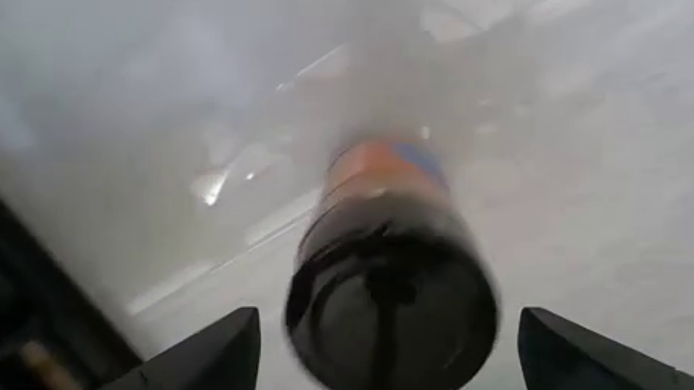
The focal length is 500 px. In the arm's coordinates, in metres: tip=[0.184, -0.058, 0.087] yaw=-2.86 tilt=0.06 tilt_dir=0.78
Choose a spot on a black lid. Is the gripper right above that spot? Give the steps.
Black lid: at (391, 311)
Spot straight below the gripper: (395, 332)
Offset right in the picture ≈ -0.002 m
Offset up in the picture ≈ 0.009 m
Picture right, in the arm's axes = (cos(yaw), sin(yaw)) = (cos(-2.86), sin(-2.86)) = (-0.961, -0.278)
Picture up, in the arm's axes = (-sin(yaw), cos(yaw)) = (0.278, -0.961)
Move = offset right × picture right + offset up × picture up = -0.002 × (-0.961, -0.278) + 0.009 × (0.278, -0.961) = (0.004, -0.008) m
Goal = tip + move = (0.184, -0.058) + (0.004, -0.008) = (0.188, -0.066) m
Distance to move = √(0.004² + (-0.008)²) = 0.009 m
Lined up (within 0.02 m)? 0.009 < 0.02, so yes
